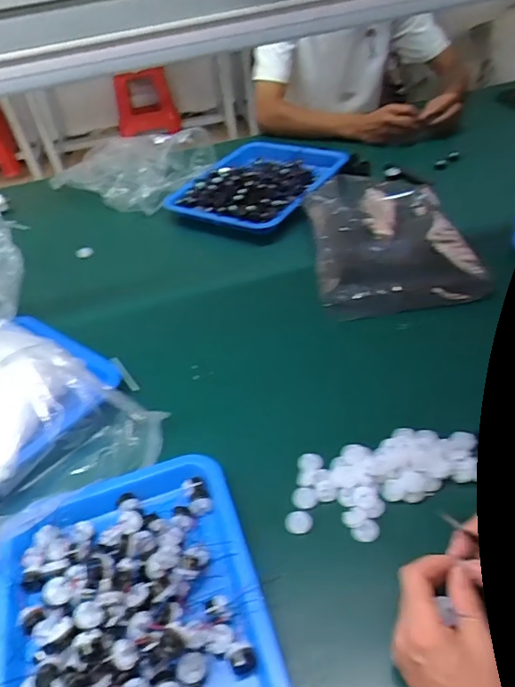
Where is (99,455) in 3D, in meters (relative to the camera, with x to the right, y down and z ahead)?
(-0.190, 0.135, 0.618)

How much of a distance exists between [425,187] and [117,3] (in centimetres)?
71.4

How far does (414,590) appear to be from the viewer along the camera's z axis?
38.5 cm

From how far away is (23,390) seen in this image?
62.1 cm

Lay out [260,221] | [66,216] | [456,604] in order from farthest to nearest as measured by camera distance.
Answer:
1. [66,216]
2. [260,221]
3. [456,604]

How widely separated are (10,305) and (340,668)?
682 mm

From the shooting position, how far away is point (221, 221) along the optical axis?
97.5 centimetres

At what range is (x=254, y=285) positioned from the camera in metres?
0.84

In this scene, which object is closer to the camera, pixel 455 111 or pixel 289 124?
pixel 455 111

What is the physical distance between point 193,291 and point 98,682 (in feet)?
1.86

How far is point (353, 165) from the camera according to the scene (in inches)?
44.77

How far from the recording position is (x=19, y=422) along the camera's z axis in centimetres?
61.6

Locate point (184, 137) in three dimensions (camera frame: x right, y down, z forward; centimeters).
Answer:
(-16.1, -45.4, 113.0)

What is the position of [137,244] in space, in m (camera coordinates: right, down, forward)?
(-0.231, -0.190, 0.987)

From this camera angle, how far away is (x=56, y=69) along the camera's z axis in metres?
0.48

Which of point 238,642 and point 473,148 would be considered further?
point 473,148

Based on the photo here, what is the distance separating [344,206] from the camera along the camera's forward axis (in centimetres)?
95.4

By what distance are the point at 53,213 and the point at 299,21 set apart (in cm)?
80.2

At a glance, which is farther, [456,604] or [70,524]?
[70,524]

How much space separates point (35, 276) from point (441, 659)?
2.866 ft

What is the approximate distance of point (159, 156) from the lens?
120.8cm

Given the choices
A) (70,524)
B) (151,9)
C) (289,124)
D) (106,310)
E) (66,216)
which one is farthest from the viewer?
(289,124)

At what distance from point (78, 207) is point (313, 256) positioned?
584mm
